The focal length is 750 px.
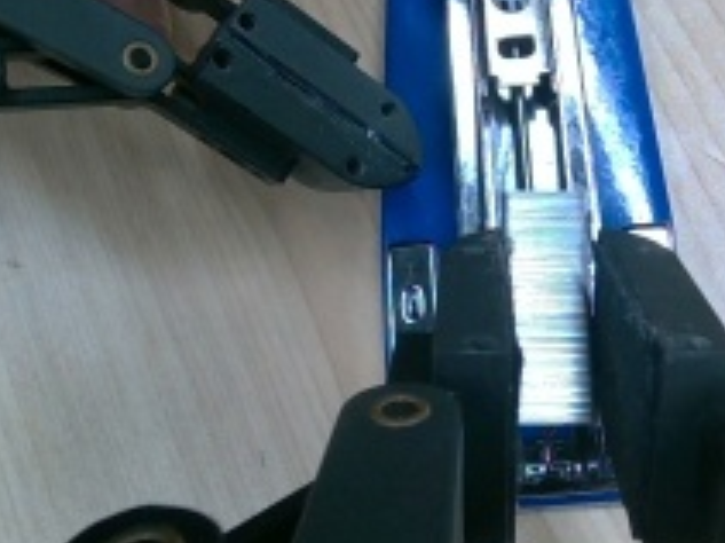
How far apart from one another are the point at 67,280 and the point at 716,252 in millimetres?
138

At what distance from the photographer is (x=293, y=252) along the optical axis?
163 millimetres

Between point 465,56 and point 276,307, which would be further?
point 276,307

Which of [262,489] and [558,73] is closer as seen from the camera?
[558,73]

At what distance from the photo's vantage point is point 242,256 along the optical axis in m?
0.166

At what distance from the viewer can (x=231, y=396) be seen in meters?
0.160

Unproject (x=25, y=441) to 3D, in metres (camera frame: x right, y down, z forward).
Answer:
(-0.068, 0.035, 0.168)

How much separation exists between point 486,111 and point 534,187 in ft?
0.075

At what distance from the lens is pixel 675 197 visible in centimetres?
14.8

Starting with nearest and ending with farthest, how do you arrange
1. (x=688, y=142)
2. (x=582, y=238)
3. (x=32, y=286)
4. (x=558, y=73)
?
1. (x=582, y=238)
2. (x=558, y=73)
3. (x=688, y=142)
4. (x=32, y=286)

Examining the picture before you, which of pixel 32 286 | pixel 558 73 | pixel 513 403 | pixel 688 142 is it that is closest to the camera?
pixel 513 403

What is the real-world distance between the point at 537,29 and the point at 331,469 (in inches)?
3.73

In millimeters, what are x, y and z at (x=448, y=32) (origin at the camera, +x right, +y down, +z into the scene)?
(17, -46, 143)

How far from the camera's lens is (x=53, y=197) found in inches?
7.00

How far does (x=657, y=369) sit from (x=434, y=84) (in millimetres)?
95

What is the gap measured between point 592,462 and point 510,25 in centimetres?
7.7

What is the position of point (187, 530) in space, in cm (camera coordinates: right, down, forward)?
(-1.4, 2.1, 6.4)

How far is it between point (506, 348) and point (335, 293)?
8.8 centimetres

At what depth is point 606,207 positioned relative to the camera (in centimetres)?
13.5

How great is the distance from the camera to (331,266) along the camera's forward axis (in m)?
0.161

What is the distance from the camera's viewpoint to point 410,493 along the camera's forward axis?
0.201 feet

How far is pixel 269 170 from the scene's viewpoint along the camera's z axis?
135mm
